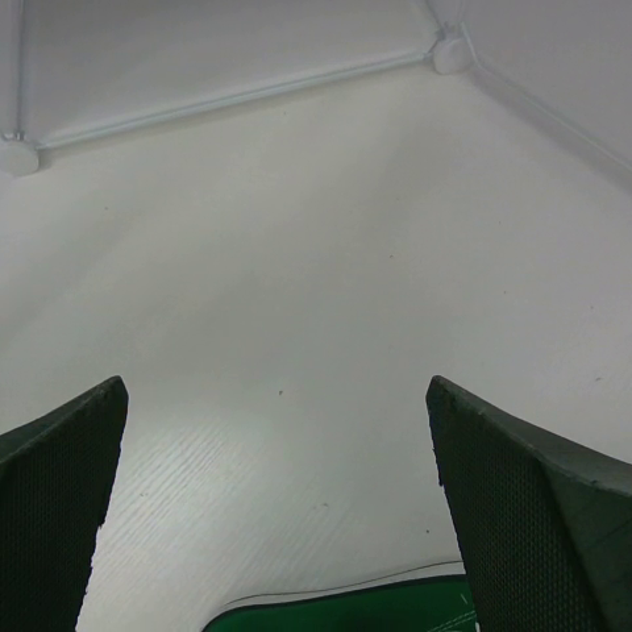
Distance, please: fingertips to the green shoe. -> 21.7cm
